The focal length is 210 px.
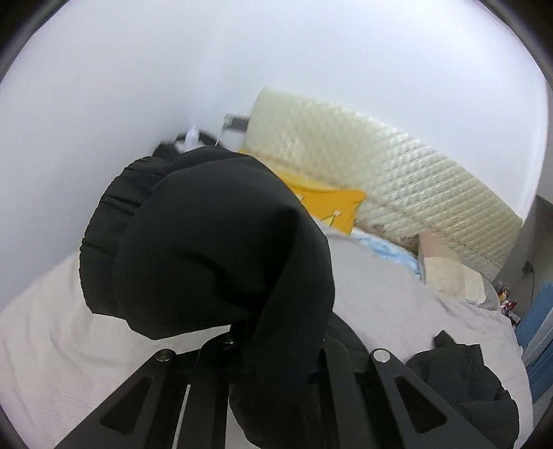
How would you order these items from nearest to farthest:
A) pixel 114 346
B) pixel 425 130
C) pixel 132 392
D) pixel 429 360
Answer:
pixel 132 392 < pixel 114 346 < pixel 429 360 < pixel 425 130

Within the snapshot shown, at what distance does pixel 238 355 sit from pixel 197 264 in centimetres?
3.9

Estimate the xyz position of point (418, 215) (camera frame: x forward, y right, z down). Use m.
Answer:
(0.868, 0.709, -0.130)

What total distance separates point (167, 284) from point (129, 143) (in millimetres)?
1139

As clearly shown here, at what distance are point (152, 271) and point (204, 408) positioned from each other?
54 millimetres

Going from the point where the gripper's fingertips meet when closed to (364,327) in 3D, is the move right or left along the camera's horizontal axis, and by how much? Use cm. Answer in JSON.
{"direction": "right", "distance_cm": 19.6}

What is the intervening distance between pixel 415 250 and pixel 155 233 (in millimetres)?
1093

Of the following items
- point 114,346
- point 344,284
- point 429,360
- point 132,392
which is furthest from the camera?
point 344,284

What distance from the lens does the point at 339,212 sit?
0.791 m

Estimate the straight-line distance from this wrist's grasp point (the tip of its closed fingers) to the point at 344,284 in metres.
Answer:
0.431

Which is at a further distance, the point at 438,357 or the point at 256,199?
the point at 438,357

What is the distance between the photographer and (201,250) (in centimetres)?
7.6

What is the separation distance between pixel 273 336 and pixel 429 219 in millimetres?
1111

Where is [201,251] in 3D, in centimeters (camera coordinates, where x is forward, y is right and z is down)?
(7.6, -2.7, 0.4)

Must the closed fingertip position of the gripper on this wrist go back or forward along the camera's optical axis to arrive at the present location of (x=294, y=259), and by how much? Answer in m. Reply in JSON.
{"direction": "back", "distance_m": 0.057}

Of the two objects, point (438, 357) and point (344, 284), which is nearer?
point (438, 357)

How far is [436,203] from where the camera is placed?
2.669 ft

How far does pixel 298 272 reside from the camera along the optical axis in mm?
72

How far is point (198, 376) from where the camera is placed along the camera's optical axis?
60 mm

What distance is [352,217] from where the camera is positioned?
806mm

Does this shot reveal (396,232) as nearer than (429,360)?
No

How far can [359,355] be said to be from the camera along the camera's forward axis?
0.231 feet

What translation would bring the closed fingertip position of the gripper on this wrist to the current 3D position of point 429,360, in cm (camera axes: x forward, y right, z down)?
(16.3, 31.2, 20.4)

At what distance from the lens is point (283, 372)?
0.209 feet

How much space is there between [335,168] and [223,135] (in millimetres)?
691

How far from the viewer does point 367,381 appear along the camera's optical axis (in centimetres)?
6.0

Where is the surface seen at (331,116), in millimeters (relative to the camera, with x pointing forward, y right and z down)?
(826, 263, -578)
